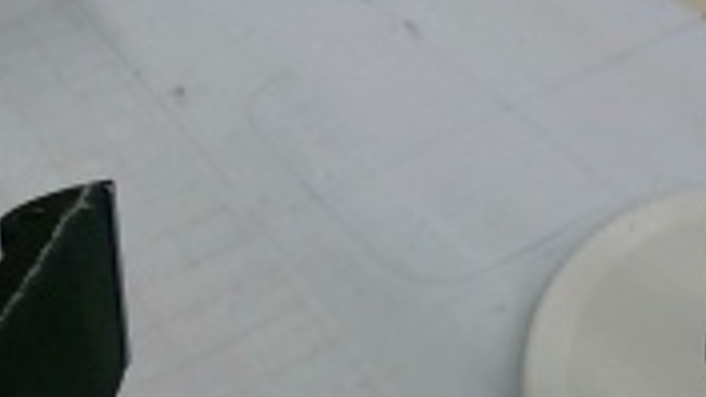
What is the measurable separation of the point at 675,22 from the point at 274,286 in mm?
251

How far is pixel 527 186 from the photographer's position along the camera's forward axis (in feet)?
1.13

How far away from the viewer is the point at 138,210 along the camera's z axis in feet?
1.11

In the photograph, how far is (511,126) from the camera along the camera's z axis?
1.225 feet

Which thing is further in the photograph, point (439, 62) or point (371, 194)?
point (439, 62)

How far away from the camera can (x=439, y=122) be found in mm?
376

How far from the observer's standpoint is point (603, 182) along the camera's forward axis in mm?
346

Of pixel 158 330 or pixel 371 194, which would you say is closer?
pixel 158 330

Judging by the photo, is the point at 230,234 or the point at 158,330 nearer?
the point at 158,330

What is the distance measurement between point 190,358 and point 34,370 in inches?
8.43

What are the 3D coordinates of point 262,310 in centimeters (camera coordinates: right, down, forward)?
(-3.1, 3.9, 30.0)

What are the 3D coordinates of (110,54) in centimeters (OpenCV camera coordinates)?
(-11.7, -6.9, 41.6)

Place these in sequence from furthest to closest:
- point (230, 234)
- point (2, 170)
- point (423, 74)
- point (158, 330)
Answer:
point (423, 74)
point (2, 170)
point (230, 234)
point (158, 330)

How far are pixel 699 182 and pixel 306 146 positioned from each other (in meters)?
0.16

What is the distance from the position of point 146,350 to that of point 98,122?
0.13 meters

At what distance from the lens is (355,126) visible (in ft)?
1.23

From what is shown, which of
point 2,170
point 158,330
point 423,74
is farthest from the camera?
point 423,74

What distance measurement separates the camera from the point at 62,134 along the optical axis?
1.222 ft

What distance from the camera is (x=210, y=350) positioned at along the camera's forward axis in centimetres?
28.8

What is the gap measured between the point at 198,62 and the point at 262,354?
0.17 m

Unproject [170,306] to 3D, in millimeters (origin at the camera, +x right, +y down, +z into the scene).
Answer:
(-64, 38, 303)

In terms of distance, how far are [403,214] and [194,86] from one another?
0.12 m

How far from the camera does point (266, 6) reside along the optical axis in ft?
1.46
